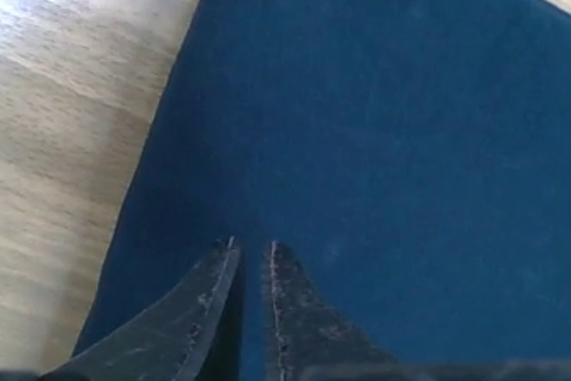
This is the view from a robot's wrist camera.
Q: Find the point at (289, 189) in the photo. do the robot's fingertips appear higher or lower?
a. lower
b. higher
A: a.
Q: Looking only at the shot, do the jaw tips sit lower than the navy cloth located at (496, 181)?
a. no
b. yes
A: b.
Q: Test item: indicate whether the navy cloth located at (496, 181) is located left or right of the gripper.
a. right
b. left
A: a.
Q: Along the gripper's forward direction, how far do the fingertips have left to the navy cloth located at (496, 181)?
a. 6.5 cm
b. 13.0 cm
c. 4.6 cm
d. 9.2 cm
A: a.
